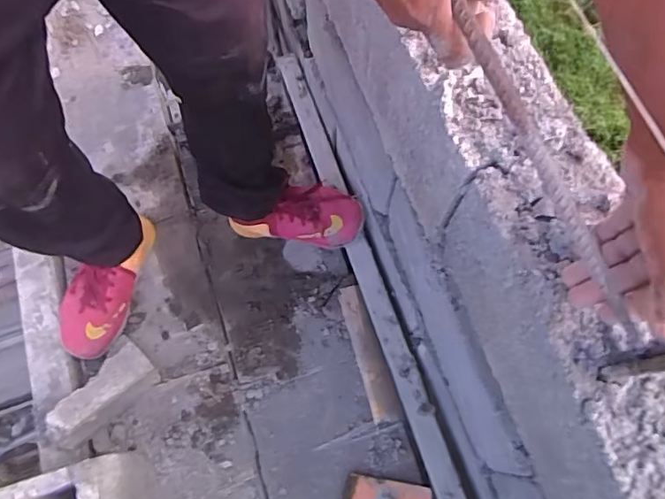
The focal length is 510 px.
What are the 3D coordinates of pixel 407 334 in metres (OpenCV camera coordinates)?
(0.134, 0.153, 0.919)

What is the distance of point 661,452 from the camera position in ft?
1.23

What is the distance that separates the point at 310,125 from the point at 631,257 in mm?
795

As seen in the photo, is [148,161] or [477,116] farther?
[148,161]

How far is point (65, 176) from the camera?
2.095 feet

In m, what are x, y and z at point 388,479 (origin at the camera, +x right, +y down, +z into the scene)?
(0.095, 0.388, 0.864)

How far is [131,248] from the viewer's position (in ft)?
2.96

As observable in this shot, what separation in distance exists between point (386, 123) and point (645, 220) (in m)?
0.38

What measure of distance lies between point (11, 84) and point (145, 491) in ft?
2.20

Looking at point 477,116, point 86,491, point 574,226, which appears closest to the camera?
point 574,226

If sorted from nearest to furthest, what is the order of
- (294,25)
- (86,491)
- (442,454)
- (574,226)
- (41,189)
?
(574,226)
(41,189)
(86,491)
(442,454)
(294,25)

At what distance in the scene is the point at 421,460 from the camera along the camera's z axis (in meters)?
0.87

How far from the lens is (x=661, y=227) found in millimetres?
298

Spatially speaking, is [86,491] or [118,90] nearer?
[86,491]

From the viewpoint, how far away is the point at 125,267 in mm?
927

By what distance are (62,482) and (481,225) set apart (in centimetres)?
64.3

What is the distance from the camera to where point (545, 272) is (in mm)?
420

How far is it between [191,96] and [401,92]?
11.14 inches

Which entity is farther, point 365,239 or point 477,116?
point 365,239

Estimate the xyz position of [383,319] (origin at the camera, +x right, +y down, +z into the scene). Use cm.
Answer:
(9.2, 12.6, 92.3)

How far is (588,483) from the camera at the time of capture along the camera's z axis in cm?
42.0

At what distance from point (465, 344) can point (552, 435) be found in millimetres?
186

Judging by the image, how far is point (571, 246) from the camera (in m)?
0.41
